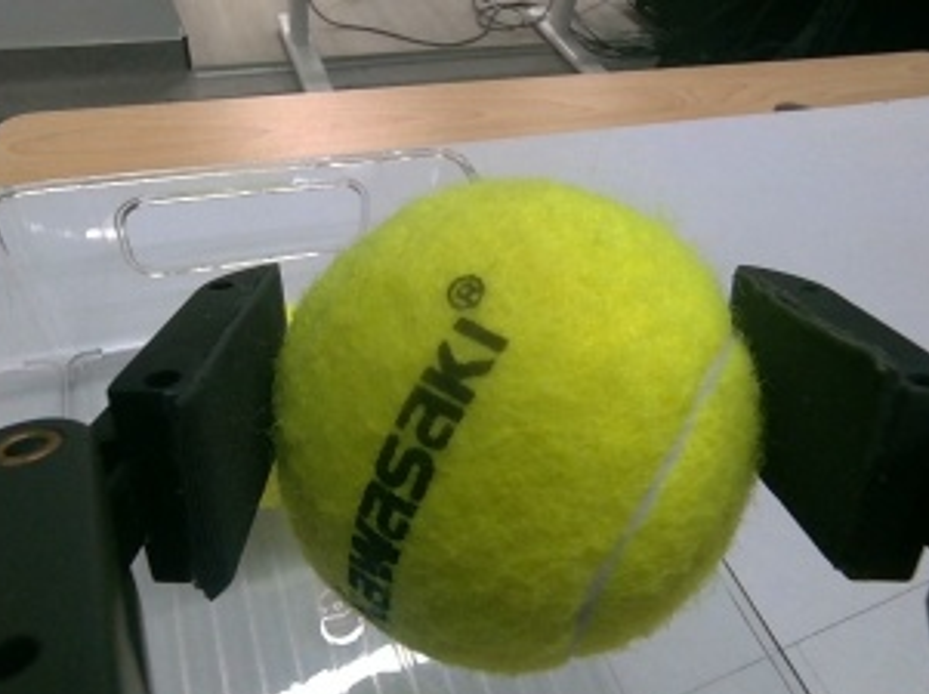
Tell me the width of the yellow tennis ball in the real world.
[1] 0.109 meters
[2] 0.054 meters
2
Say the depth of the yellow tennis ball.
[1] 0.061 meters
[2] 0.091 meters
1
